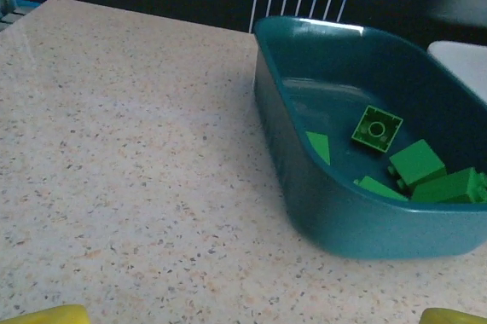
1. Swinging the camera to the right, is the green brick @ [461, 187] lost from view earlier or later than the middle of the current shot? Return JSON.
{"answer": "later"}
2. Turn the picture upside down. Is the green brick @ [461, 187] now to the right or left of the green lego @ [378, 127]? Return JSON.
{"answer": "left"}
